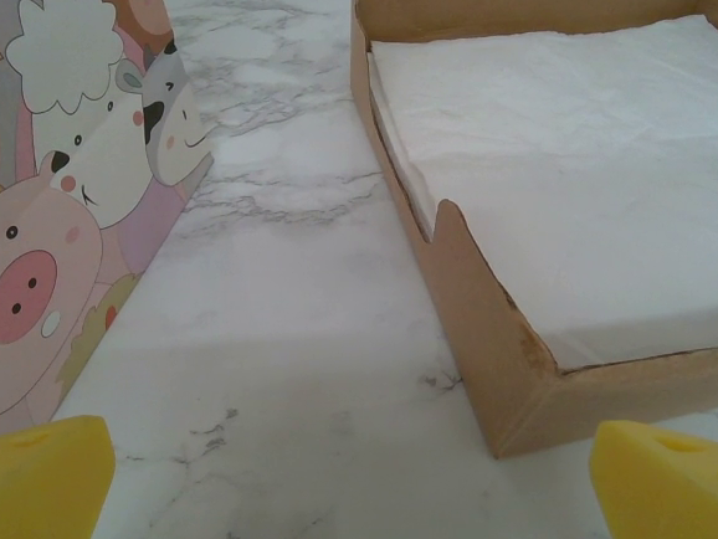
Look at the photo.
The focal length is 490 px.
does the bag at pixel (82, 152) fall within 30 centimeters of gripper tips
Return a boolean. true
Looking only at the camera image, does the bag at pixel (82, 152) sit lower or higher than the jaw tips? higher
